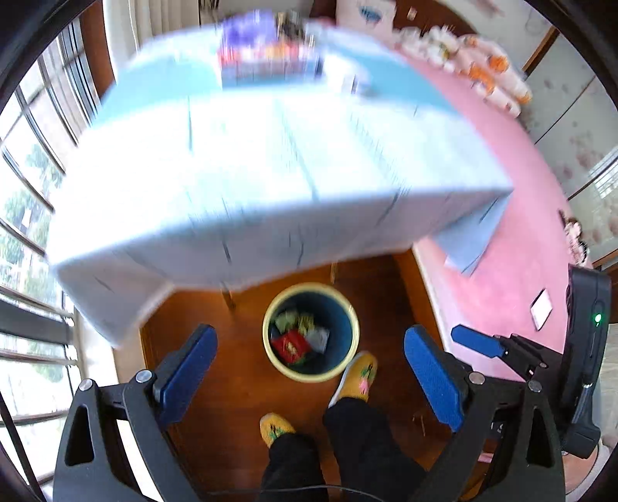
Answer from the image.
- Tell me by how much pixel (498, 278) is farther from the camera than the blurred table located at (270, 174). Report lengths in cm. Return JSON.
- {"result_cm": 22.8}
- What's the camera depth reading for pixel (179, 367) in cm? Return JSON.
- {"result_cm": 7.1}
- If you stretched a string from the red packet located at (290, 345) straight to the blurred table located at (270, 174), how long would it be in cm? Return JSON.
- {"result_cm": 61.4}
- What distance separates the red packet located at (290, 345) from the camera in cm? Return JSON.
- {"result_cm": 70.4}
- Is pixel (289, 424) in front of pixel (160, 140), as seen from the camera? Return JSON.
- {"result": false}
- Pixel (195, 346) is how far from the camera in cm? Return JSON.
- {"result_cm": 8.5}
